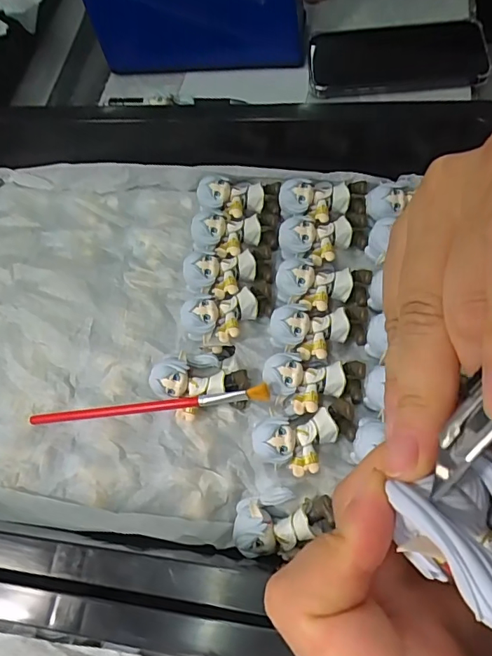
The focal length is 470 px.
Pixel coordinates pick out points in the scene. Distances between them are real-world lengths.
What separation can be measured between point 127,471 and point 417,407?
0.230 metres

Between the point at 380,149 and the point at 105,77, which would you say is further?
the point at 105,77

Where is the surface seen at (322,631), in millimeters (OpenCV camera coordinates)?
(16, 64, 99)

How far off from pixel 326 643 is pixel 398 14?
60.3 cm

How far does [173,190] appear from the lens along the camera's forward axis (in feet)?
1.264

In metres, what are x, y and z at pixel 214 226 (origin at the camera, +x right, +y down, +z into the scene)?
(-0.023, -0.073, 0.336)

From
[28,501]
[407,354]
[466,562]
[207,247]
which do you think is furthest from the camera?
[207,247]

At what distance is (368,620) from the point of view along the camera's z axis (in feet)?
0.332

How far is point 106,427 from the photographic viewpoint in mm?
311

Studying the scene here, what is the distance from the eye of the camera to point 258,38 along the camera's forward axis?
43.9 cm

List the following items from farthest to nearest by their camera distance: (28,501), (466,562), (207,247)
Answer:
1. (207,247)
2. (28,501)
3. (466,562)

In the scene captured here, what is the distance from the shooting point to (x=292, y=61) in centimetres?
45.1

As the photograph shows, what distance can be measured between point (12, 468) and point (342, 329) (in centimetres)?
23.4

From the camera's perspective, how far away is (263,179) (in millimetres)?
364

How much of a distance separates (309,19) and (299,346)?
0.375 metres

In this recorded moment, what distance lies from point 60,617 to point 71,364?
0.527 feet

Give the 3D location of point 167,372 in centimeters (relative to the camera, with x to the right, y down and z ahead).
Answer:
(-5.0, 2.8, 29.7)

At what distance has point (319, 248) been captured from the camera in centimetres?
33.1

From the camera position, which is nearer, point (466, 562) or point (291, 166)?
point (466, 562)

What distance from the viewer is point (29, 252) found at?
0.370 meters

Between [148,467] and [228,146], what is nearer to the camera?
[148,467]

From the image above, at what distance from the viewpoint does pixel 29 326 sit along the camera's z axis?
0.335 metres

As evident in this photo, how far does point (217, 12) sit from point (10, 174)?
0.762 feet
